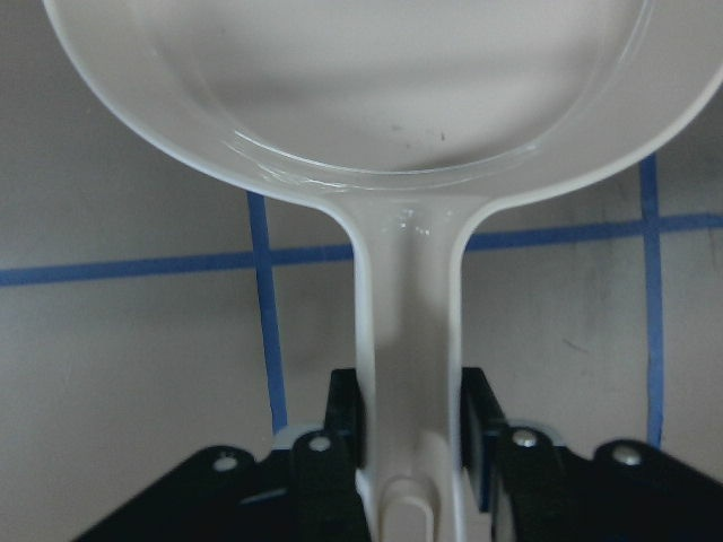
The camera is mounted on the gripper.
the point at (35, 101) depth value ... 0.314 m
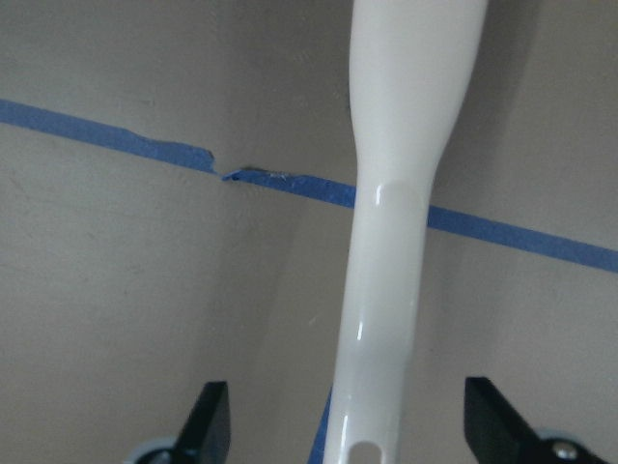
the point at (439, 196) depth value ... 0.194 m
